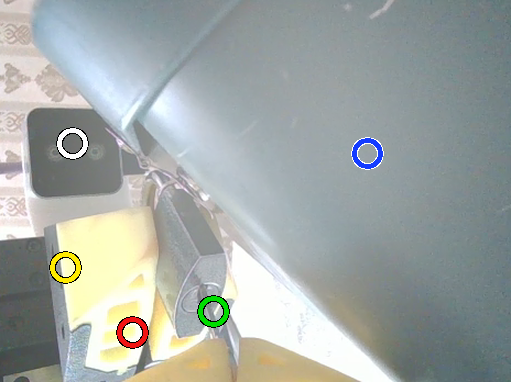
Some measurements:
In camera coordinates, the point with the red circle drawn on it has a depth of 13.6 cm.
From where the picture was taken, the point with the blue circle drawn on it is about 4.8 cm away.
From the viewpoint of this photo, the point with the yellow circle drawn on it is 12.6 cm away.
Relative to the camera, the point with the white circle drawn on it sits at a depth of 19.6 cm.
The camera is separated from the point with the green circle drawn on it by 11.6 cm.
